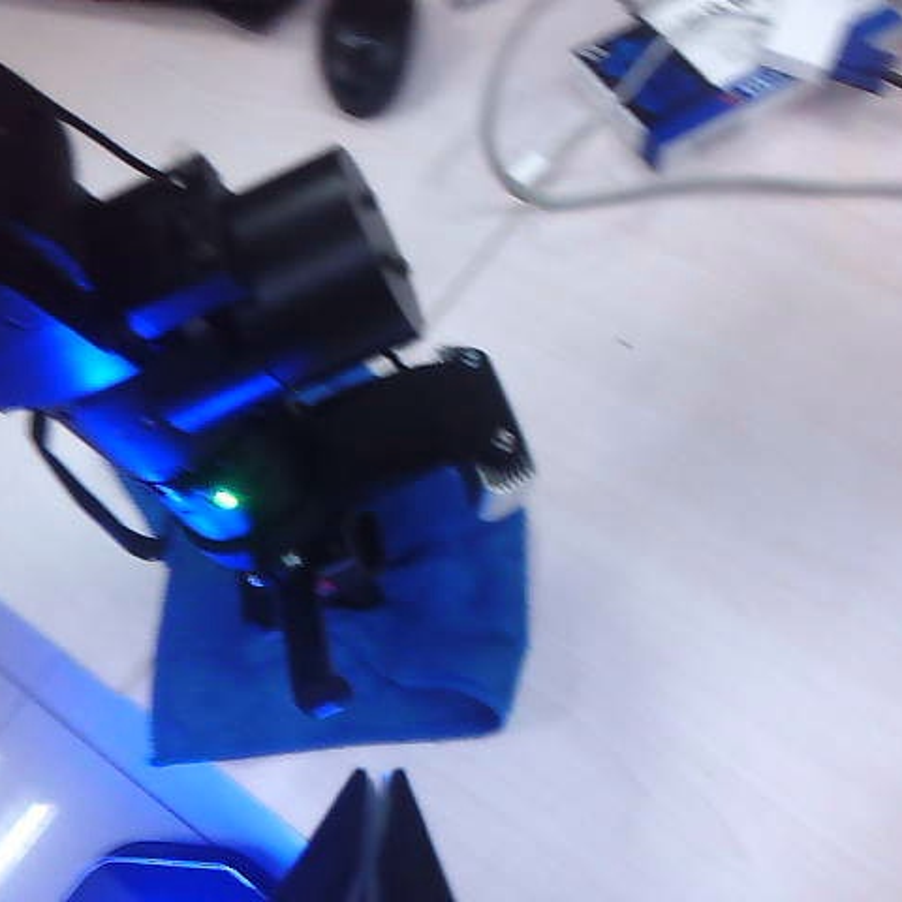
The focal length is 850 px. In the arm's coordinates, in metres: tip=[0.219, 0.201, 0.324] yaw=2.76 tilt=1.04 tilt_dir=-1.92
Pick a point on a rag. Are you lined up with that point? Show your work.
Rag: pixel (436, 649)
Going straight down, the gripper lands at: (478, 871)
Offset right in the picture: about -0.018 m
Offset up in the picture: about 0.086 m
Picture right, in the arm's axes = (cos(yaw), sin(yaw)) = (cos(2.76), sin(2.76)) = (-0.928, 0.372)
Picture up, in the arm's axes = (-sin(yaw), cos(yaw)) = (-0.372, -0.928)
Move = offset right * picture right + offset up * picture up = -0.018 * (-0.928, 0.372) + 0.086 * (-0.372, -0.928) = (-0.015, -0.087) m
Target = tip + move = (0.219, 0.201) + (-0.015, -0.087) = (0.204, 0.114) m
Length of the move = sqrt((-0.015)^2 + (-0.087)^2) = 0.088 m
Lined up (within 0.02 m)? 0.088 >= 0.02, so no
